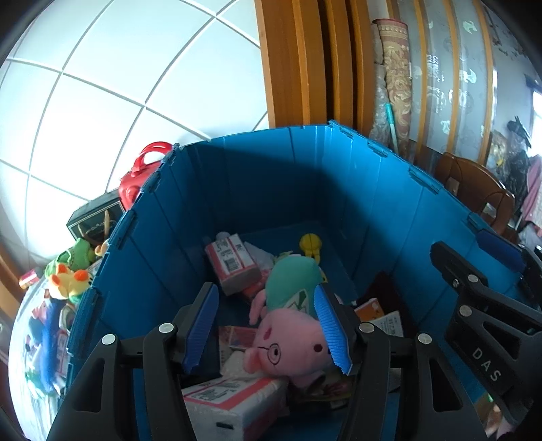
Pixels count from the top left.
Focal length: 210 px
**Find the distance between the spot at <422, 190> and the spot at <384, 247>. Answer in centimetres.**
13.3

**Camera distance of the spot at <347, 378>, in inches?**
9.7

